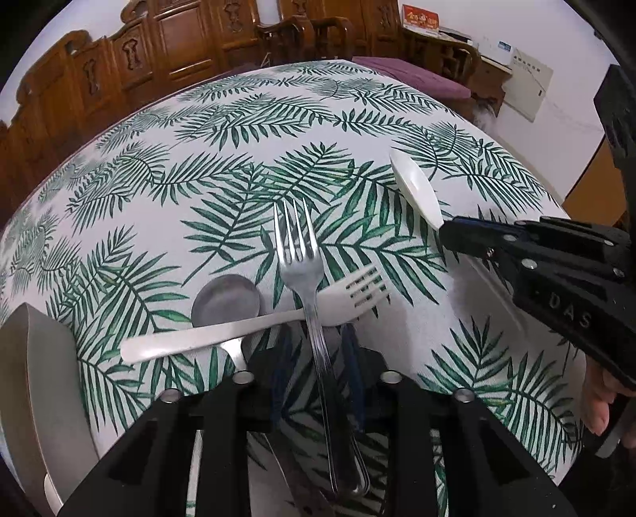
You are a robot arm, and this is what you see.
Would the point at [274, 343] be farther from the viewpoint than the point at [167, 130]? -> No.
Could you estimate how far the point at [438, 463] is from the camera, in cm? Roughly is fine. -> 9
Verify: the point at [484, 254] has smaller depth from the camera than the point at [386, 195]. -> Yes.
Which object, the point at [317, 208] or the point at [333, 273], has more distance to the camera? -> point at [317, 208]
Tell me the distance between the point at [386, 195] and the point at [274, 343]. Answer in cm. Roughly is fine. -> 14
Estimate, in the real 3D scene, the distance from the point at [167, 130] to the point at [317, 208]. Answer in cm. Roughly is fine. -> 29
